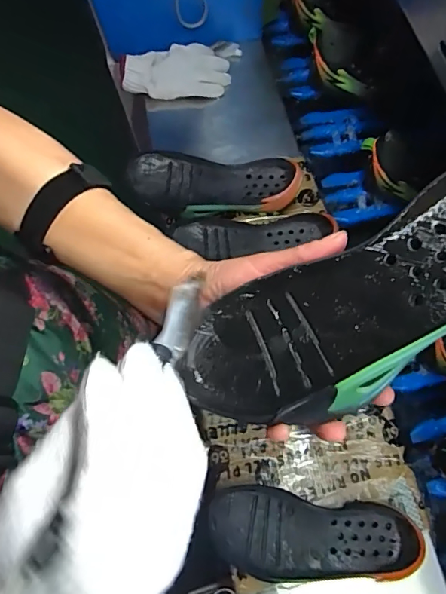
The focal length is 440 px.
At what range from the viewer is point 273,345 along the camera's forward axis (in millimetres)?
282

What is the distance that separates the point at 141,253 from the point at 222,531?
0.352 metres

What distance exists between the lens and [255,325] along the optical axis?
29.1 centimetres

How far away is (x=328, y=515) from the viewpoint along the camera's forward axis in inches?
20.11

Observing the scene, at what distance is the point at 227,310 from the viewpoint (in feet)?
0.971

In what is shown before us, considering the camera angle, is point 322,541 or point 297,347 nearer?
point 297,347

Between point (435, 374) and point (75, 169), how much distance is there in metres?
0.537

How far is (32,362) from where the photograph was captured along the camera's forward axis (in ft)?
1.142

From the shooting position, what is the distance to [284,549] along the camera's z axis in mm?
506

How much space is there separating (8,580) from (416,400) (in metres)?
0.797

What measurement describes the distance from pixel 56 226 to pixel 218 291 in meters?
0.128

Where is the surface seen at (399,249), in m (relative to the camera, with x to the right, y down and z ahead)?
(0.107, -0.029, 0.254)

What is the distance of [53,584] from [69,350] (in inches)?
8.50

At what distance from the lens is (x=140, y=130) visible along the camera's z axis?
3.056 ft

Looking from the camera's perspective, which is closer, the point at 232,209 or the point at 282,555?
the point at 282,555

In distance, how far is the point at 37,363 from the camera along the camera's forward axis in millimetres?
350

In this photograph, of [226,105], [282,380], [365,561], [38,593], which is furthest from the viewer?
[226,105]

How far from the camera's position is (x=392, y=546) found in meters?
0.496

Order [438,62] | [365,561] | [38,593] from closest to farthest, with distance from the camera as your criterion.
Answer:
1. [38,593]
2. [438,62]
3. [365,561]

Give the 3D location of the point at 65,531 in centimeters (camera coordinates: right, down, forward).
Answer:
(-6.0, 9.2, 18.5)

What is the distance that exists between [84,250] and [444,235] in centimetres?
24.4

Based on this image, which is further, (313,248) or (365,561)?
(365,561)

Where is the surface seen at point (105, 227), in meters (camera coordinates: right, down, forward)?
(-0.084, -0.051, 0.332)
